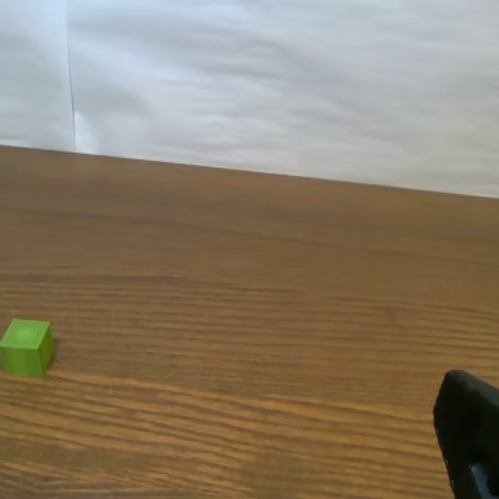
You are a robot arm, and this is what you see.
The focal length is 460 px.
the green cube at (27, 341) left or right of hand ... Left.
forward reach from the gripper tips to the green cube at (27, 341) ... 163 mm.
